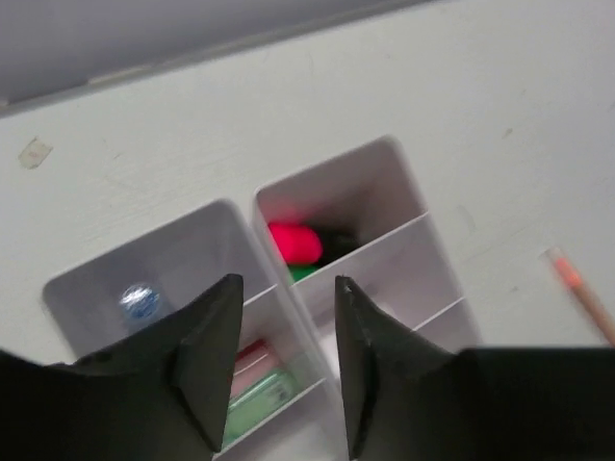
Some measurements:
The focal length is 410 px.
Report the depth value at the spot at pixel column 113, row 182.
approx. 34.6cm
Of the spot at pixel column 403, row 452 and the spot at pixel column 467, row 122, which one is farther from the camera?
the spot at pixel column 467, row 122
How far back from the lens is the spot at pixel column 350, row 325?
approx. 11.1cm
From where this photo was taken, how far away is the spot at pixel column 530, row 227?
approx. 39.4cm
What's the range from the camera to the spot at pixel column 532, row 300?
approx. 35.7cm
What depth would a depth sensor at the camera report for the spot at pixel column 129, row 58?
approx. 42.9cm
